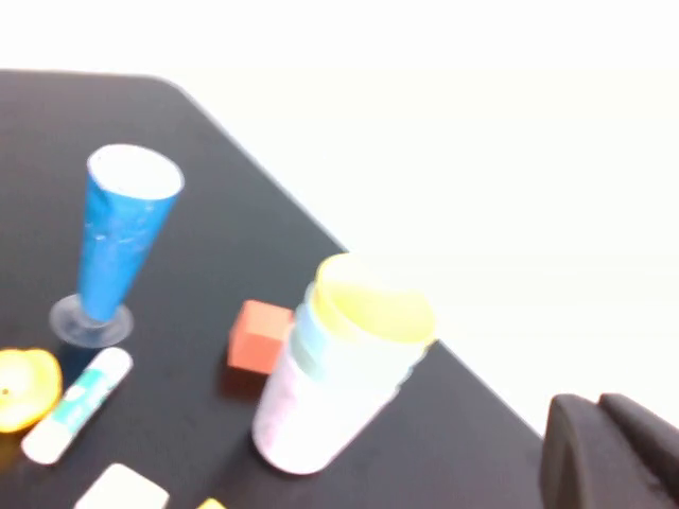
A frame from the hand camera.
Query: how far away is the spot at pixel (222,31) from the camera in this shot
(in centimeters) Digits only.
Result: 70.4
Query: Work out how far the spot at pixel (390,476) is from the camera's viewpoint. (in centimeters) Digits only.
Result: 44.0
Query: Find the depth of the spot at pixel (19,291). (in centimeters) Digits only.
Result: 43.3
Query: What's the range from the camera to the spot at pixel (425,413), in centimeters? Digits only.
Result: 51.4
